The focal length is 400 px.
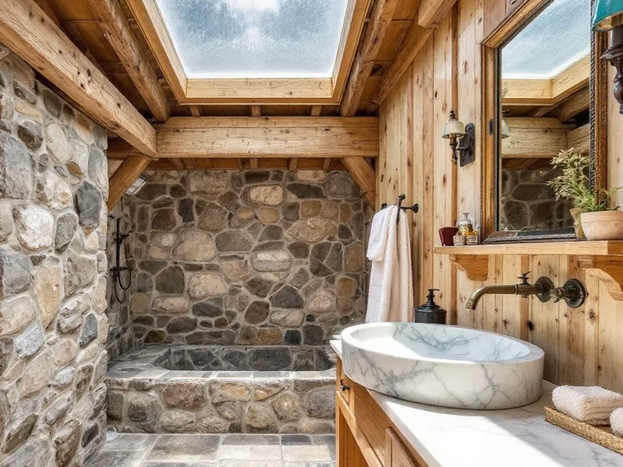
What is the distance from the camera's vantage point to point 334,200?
12.7 ft

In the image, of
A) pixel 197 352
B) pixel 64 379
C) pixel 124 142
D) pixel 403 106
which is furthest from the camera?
pixel 197 352

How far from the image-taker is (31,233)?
1.65 m

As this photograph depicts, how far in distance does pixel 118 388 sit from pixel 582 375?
2475mm

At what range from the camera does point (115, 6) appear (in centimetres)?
165

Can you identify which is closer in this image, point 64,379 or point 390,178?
point 64,379

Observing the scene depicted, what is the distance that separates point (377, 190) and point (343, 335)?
2000 mm

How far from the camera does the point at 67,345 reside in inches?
76.9

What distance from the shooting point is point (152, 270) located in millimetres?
3642

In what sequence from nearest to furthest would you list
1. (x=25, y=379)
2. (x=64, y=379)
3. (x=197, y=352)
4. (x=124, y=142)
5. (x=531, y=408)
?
(x=531, y=408) → (x=25, y=379) → (x=64, y=379) → (x=124, y=142) → (x=197, y=352)

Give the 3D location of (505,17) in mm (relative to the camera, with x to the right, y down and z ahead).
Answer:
(624, -701, 1363)

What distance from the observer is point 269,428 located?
8.34 ft

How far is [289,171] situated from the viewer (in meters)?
3.82

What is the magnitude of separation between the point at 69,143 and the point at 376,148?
80.8 inches

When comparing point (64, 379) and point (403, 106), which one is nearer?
point (64, 379)

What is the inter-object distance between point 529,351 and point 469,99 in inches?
39.2

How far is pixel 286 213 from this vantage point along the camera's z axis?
380 cm

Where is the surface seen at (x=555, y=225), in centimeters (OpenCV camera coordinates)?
(65, -2, 112)

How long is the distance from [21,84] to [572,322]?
7.12 ft

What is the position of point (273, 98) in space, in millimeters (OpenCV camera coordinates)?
(-261, -908, 2677)

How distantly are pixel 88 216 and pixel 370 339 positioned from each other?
177cm

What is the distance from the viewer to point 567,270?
44.2 inches

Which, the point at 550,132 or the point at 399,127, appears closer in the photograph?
the point at 550,132
